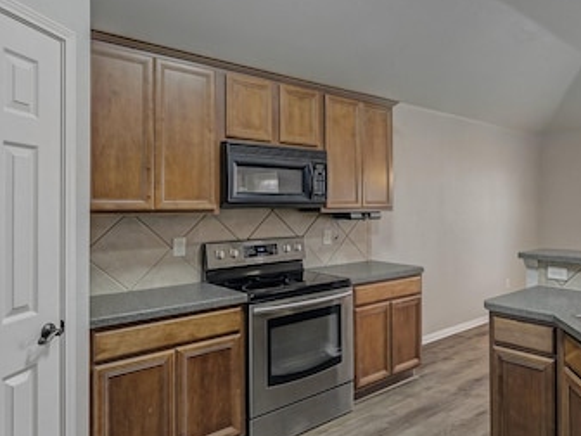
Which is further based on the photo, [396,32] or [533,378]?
[396,32]

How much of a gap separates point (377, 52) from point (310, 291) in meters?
2.03

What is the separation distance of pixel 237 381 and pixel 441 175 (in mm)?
3245

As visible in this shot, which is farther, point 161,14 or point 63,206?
point 161,14

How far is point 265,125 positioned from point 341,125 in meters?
0.71

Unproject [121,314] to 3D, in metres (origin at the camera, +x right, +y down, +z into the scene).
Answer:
(-0.78, 0.46, 2.49)

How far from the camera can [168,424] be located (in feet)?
8.56

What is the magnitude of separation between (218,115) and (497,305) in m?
2.06

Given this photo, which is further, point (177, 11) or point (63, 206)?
point (177, 11)

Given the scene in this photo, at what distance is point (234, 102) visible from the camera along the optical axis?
3.19 m

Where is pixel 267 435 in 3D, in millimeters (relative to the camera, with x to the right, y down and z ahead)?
(-106, 1300, 2913)

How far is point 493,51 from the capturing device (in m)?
4.11

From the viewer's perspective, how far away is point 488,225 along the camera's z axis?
18.0 ft

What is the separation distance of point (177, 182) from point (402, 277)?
1.84m

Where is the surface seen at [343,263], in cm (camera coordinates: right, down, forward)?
(51, 41, 419)

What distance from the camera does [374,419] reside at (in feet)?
10.4

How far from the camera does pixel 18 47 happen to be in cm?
184

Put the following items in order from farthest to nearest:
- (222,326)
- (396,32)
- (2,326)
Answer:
(396,32) > (222,326) > (2,326)

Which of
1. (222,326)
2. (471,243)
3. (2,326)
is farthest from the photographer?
(471,243)

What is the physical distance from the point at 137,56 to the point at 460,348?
152 inches

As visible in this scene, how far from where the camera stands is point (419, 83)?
4279 mm

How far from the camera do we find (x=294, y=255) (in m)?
3.78

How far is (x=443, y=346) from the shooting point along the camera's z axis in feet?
15.3
